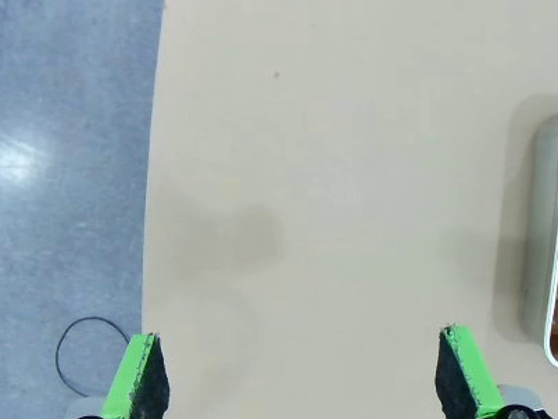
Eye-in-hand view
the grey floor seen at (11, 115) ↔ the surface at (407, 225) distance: 1.165 m
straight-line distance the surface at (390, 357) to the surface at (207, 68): 0.238 m
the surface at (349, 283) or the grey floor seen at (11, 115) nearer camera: The surface at (349, 283)
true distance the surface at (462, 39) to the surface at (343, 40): 0.085 m
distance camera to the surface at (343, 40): 0.316 m
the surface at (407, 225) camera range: 0.336 m
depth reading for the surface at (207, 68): 0.313 m
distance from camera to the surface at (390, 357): 0.349 m
